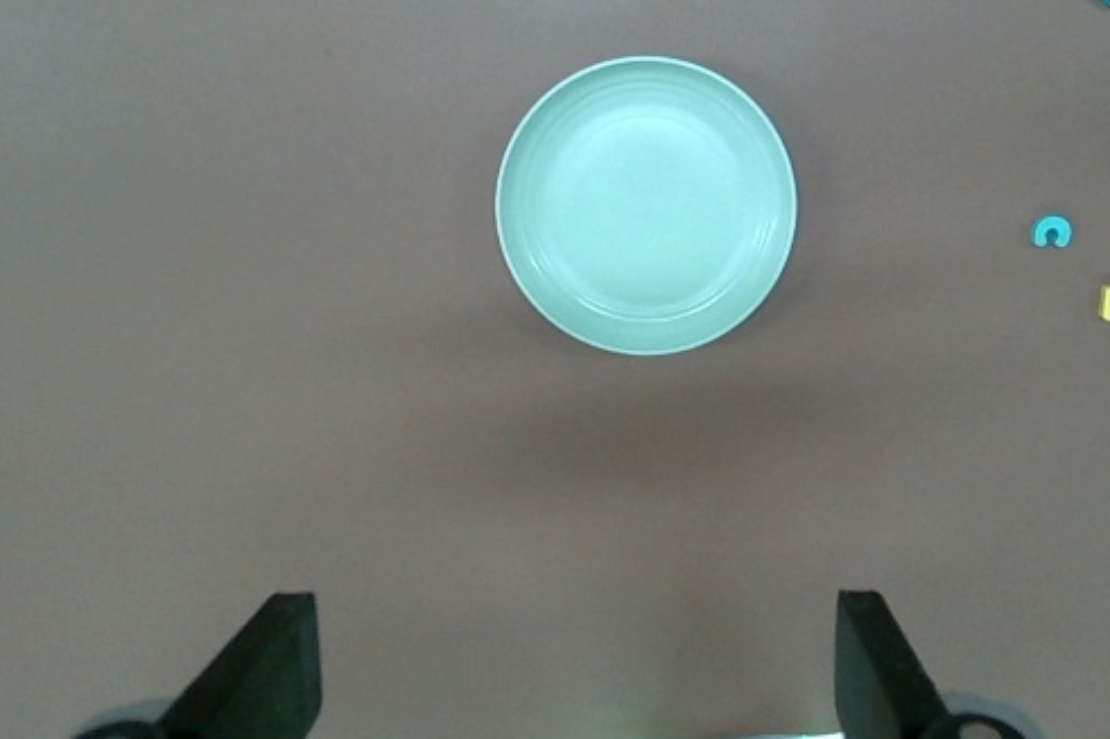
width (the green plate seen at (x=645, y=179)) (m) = 0.195
